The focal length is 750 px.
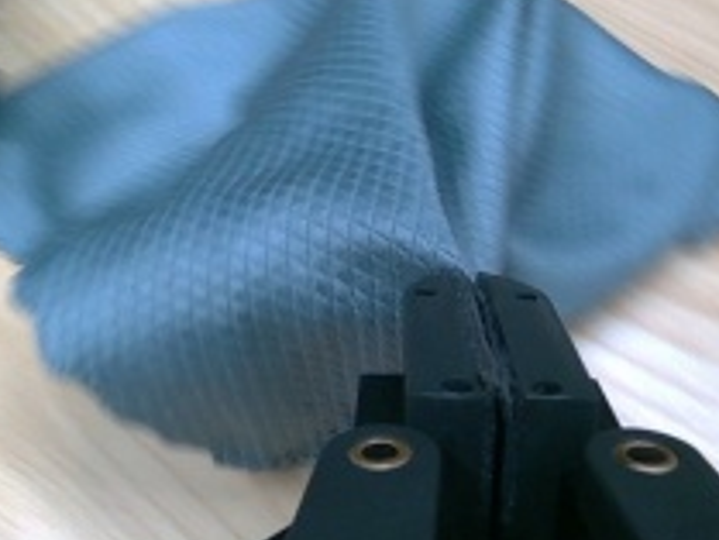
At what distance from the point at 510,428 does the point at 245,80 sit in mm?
148

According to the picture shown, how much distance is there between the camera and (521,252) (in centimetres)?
16.7

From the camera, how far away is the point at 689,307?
0.166m

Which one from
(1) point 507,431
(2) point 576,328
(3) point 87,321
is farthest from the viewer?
(2) point 576,328

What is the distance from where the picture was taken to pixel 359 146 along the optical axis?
0.385 ft

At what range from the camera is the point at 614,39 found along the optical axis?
20.4cm

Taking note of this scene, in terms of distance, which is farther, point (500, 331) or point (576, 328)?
point (576, 328)

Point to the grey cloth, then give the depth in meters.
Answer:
(283, 225), 0.106 meters

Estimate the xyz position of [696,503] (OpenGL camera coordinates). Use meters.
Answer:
(0.029, -0.020, -0.061)

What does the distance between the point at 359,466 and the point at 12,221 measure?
0.492 ft

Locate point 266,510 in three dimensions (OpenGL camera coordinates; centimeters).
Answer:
(-1.8, -4.8, -14.8)

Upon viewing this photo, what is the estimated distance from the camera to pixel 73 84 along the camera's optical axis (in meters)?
0.205

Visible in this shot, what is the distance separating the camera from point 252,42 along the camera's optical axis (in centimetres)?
20.9

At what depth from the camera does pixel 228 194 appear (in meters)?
0.115

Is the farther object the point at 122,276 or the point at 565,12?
the point at 565,12

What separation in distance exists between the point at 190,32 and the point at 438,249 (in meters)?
0.134

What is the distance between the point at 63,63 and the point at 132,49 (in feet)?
0.064

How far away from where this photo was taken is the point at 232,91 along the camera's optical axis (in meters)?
0.199
